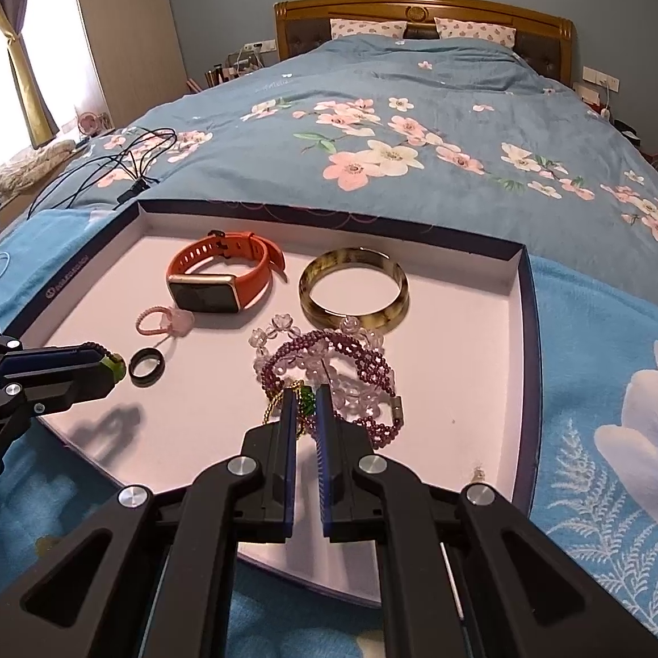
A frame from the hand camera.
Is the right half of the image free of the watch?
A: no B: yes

B: yes

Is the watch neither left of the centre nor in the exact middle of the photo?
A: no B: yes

A: no

